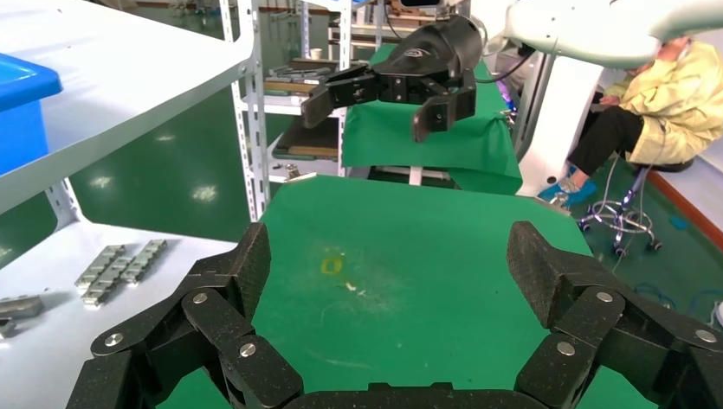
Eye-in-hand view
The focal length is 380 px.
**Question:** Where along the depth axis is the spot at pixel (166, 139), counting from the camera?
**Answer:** That's 107.7 inches.

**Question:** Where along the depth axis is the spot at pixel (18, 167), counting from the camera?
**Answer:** That's 10.3 inches.

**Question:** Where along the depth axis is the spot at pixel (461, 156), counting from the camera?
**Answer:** That's 56.0 inches.

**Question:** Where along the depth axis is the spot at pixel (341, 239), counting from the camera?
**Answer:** That's 26.1 inches.

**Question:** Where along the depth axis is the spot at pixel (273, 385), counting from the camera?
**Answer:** That's 3.0 inches.

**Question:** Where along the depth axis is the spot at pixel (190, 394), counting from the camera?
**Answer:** That's 16.2 inches.

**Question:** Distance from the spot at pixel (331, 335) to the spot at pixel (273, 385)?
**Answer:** I'd say 17.2 inches.

